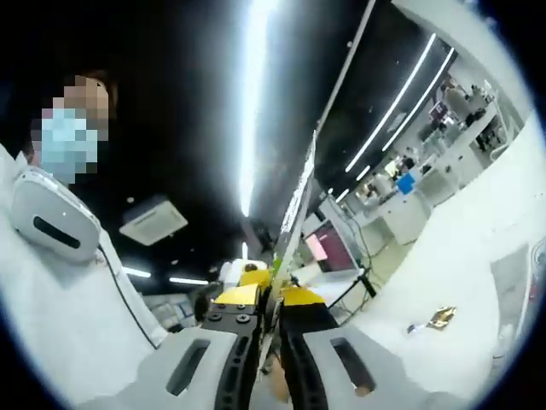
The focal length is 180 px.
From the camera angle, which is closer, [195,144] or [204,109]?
[204,109]

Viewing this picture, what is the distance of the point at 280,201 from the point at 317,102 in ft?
8.090

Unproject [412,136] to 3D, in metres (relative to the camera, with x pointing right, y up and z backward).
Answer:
(3.897, 1.906, -3.540)

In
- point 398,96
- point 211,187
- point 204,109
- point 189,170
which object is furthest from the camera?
point 398,96

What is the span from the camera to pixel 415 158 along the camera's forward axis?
3489 mm

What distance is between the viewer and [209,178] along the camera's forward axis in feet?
8.385

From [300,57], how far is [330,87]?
2.586 ft

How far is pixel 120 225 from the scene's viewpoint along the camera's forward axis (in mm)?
2102

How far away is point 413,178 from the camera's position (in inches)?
81.85

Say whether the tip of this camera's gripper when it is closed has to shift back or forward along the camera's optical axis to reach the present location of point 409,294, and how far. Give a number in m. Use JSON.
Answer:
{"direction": "forward", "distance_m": 0.267}

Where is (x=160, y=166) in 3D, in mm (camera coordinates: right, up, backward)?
(-1363, 496, -1931)

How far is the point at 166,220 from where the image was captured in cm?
249.7

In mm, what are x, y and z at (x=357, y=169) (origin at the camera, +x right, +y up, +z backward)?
(2699, 1117, -5033)

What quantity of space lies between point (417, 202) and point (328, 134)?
242.3 centimetres

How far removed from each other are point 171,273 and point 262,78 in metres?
5.297

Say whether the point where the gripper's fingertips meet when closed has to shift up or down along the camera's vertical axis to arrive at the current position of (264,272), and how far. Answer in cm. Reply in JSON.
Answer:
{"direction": "down", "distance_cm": 4.9}

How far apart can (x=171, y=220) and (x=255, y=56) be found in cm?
254.6

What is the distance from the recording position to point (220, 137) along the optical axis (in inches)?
82.84

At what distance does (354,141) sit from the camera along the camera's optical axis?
4097 millimetres

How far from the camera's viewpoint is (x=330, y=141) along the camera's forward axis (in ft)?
12.475

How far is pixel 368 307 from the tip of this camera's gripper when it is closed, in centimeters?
62.5

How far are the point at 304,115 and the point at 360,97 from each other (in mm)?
1474

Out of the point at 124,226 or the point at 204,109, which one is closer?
the point at 204,109

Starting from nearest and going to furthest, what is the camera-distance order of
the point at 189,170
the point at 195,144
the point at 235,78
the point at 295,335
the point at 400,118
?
1. the point at 295,335
2. the point at 235,78
3. the point at 195,144
4. the point at 189,170
5. the point at 400,118

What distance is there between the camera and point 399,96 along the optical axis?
9.792 feet

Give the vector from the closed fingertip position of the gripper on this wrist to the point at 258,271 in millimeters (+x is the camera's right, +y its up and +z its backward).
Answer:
(-29, -46, -142)

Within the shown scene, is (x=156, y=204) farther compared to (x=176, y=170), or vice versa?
(x=156, y=204)
